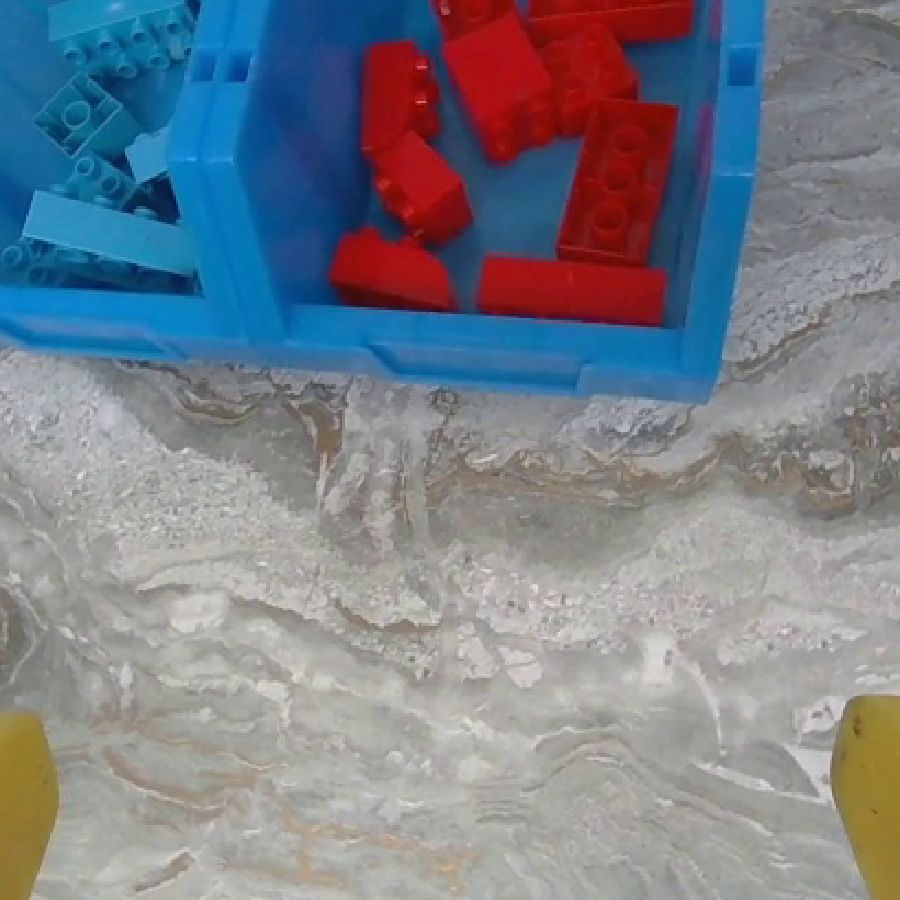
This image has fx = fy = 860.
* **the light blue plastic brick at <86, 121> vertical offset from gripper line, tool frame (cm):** up: 3.2
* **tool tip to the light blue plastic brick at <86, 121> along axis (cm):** 31.9
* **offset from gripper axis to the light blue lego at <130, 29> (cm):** left: 13.1, up: 6.8
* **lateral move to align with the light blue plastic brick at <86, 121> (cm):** left: 15.0
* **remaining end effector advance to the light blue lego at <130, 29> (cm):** 33.6
